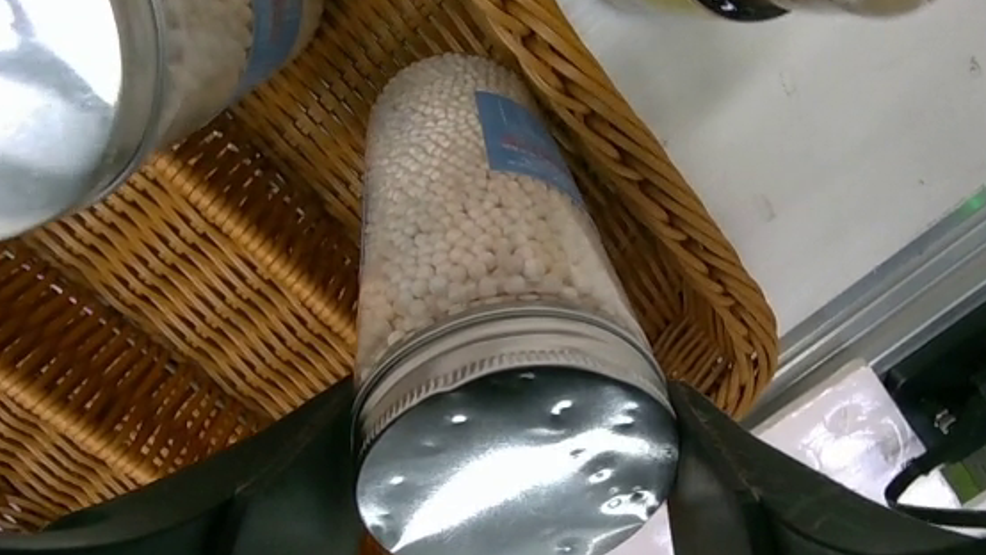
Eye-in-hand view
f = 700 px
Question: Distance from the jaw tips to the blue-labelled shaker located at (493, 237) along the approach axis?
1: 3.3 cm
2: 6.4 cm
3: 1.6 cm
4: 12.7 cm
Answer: 3

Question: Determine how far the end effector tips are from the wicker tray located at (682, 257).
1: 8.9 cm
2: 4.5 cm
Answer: 1

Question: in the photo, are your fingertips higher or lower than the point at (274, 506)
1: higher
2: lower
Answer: 1

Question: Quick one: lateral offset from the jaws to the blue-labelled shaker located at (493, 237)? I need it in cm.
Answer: left by 0.4 cm

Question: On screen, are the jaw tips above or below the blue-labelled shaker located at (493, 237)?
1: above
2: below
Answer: 2

